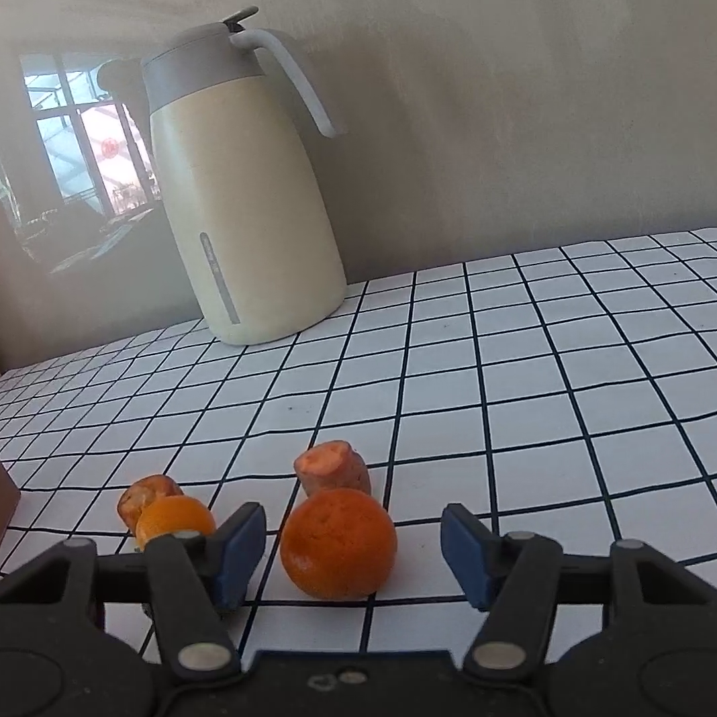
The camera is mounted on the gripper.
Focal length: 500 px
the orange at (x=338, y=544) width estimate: 41 mm
